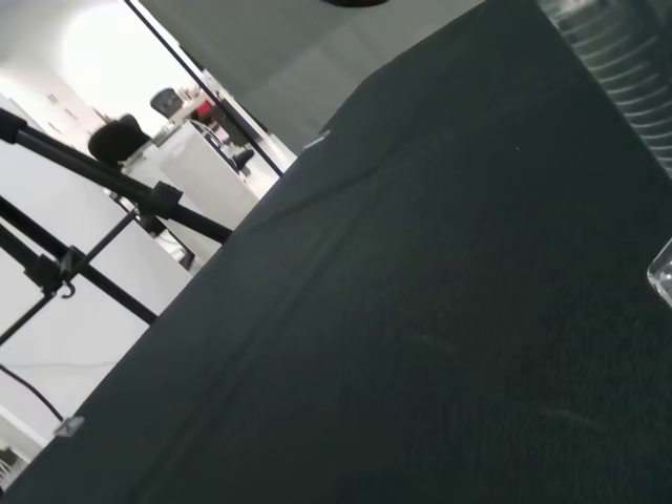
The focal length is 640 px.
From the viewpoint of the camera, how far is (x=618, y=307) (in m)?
0.221

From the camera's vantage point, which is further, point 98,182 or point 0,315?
point 0,315

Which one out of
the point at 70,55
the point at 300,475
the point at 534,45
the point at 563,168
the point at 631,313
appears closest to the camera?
the point at 631,313

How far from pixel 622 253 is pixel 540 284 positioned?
33 mm

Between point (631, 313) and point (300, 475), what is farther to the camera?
point (300, 475)

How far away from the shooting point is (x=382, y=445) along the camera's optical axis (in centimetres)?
24.8

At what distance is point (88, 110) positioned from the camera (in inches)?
251.80

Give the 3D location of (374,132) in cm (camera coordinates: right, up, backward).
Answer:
(3.4, 11.6, -61.6)

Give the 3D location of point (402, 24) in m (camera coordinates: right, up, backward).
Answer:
(0.169, 0.608, -1.713)

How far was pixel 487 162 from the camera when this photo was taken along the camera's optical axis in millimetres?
385

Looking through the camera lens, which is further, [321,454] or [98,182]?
[98,182]

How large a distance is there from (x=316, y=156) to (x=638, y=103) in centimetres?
56.9

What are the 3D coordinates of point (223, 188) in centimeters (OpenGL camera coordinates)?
(-43.4, 24.3, -240.2)

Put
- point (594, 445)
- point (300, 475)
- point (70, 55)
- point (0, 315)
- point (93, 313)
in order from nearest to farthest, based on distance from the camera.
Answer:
point (594, 445) < point (300, 475) < point (0, 315) < point (93, 313) < point (70, 55)

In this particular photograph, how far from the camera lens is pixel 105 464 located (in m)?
0.421

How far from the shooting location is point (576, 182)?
0.301 m

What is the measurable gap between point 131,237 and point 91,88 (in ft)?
15.140

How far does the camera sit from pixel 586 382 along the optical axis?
20.5cm

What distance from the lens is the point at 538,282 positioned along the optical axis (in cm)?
26.1

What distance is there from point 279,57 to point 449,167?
168.6 cm

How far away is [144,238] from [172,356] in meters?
1.974

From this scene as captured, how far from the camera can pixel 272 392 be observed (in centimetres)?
34.3

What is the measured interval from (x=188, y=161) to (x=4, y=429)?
1.086 m
